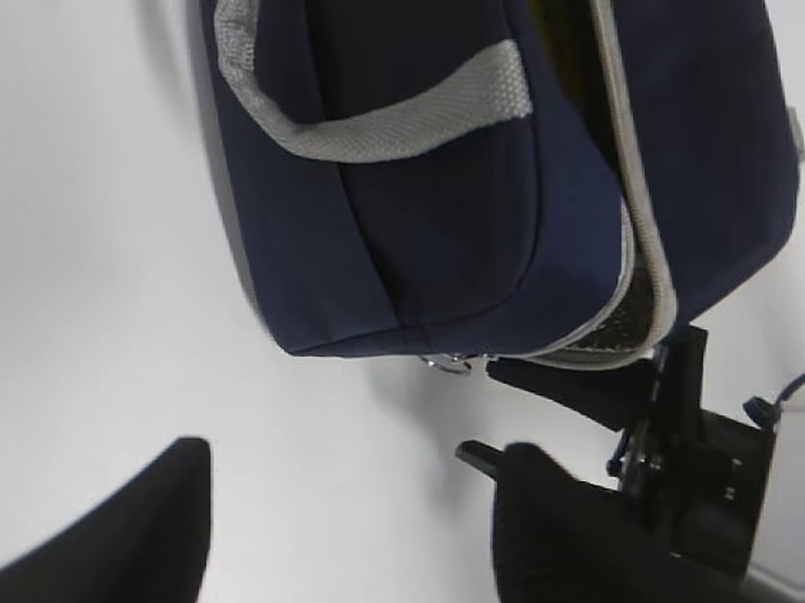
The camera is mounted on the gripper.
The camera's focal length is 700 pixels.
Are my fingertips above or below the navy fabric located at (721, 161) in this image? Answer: below
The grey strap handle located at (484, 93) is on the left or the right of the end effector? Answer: right
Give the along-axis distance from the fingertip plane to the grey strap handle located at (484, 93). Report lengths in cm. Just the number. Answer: 8.4
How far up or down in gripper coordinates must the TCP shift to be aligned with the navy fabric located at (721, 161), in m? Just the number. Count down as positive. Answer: -0.038
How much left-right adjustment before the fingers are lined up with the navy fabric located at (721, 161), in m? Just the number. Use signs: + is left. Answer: -0.117
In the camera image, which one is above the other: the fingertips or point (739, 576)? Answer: the fingertips
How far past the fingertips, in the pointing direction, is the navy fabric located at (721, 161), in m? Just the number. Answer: 0.131
